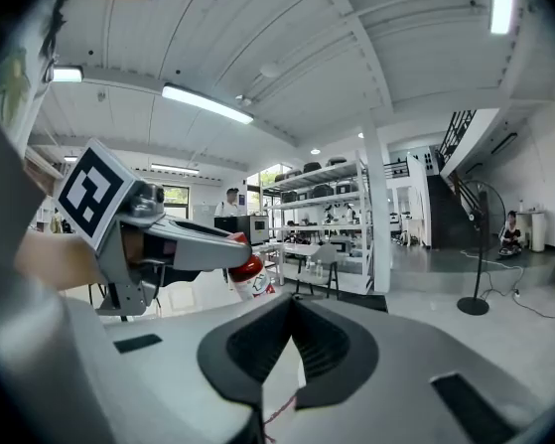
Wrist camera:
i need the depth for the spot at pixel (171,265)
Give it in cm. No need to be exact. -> ~12 cm.
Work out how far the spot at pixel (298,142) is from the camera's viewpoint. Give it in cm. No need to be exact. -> ~292 cm.
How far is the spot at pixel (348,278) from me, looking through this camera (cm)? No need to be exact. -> ~213 cm.
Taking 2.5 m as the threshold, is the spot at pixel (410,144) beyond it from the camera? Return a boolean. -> True
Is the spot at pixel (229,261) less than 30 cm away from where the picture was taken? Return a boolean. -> True
